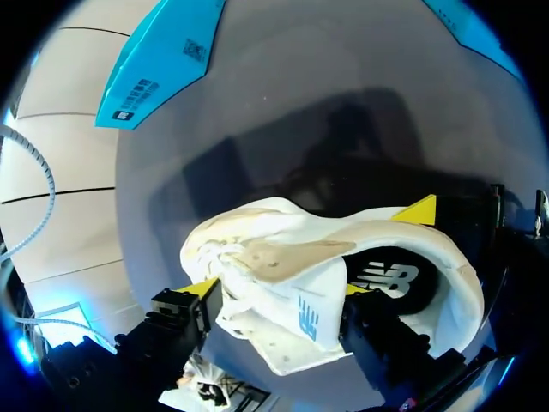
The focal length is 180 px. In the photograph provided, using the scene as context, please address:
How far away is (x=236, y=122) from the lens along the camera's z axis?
210 millimetres

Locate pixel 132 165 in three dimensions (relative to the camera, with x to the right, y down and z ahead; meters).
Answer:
(-0.401, -0.128, 0.391)

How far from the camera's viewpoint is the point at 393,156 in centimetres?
13.6

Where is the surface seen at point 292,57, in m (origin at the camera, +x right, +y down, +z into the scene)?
(0.024, -0.187, 0.164)

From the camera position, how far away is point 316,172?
6.81 inches

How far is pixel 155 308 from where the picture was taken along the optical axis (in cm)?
6.0

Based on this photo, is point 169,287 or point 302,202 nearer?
point 302,202

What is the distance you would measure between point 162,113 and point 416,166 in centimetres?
44.2

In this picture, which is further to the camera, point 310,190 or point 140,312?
point 140,312

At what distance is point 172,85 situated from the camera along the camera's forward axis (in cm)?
23.8

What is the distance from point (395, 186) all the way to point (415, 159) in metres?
0.035

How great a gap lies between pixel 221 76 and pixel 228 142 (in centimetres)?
11.8

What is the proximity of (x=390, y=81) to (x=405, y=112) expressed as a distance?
3.8 centimetres

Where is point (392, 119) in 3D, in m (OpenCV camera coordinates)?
(0.114, -0.086, 0.130)

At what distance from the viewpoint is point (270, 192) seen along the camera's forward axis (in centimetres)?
19.9

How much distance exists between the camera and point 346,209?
0.163 metres

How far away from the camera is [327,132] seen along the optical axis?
162 millimetres

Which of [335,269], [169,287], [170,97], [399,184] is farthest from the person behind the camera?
[169,287]

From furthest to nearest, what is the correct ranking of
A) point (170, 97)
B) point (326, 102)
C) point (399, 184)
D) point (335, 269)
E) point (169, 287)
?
point (169, 287) > point (170, 97) > point (326, 102) > point (399, 184) > point (335, 269)

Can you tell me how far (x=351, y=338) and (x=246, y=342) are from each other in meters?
0.268

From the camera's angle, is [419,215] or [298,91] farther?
[298,91]

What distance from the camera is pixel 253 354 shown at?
0.247 m

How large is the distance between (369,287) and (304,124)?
0.166 metres
